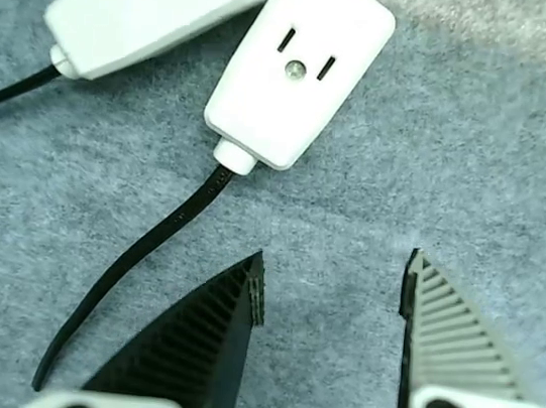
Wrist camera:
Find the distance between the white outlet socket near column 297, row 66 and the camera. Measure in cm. 12.0 cm
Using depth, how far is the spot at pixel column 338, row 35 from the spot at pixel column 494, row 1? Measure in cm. 5.1 cm
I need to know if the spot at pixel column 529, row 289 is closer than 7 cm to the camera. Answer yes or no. No
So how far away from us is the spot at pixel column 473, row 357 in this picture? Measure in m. 0.087 m
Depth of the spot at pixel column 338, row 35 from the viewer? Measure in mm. 115 mm
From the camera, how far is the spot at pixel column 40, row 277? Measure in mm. 171 mm
